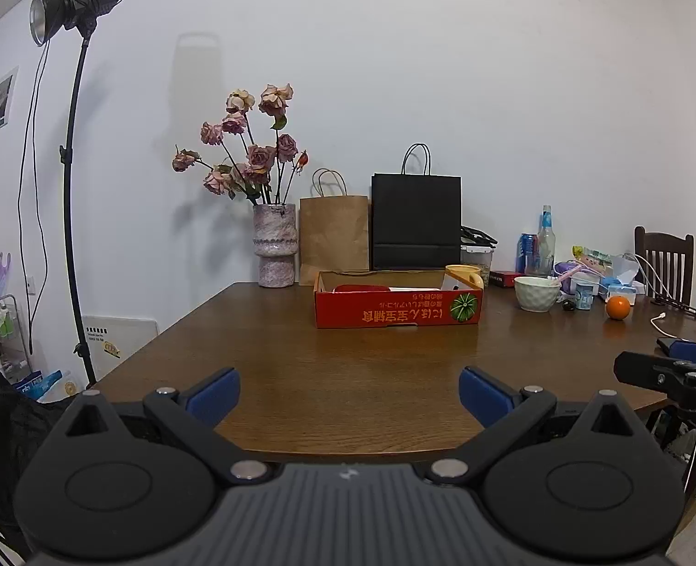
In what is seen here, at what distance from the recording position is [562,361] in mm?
465

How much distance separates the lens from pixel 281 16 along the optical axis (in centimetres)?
91.4

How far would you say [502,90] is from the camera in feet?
3.137

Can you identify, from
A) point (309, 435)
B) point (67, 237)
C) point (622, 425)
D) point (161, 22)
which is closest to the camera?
point (622, 425)

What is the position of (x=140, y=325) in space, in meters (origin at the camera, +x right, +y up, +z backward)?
(-0.796, -0.161, -1.140)

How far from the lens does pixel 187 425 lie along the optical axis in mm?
74

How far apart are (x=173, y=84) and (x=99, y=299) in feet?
2.892

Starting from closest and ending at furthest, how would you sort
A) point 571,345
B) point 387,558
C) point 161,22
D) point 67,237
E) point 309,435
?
point 387,558 < point 309,435 < point 571,345 < point 67,237 < point 161,22

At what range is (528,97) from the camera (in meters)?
0.956

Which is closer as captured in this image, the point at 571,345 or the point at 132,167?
the point at 571,345

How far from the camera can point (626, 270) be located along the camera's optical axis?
787mm

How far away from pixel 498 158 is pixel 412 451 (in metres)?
1.010

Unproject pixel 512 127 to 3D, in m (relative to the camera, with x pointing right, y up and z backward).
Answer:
(0.553, 0.525, -0.983)

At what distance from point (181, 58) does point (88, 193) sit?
63.3cm

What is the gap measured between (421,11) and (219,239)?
1068mm

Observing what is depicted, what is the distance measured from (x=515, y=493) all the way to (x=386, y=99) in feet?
3.682

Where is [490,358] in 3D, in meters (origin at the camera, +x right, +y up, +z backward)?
(0.221, -0.118, -0.496)

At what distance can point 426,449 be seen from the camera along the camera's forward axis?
30.0 centimetres

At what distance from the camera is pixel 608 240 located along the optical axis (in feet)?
3.432

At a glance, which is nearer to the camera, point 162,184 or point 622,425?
point 622,425

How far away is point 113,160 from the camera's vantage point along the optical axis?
1.020 m

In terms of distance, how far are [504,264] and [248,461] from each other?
1.162m

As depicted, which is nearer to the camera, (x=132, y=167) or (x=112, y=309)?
(x=132, y=167)
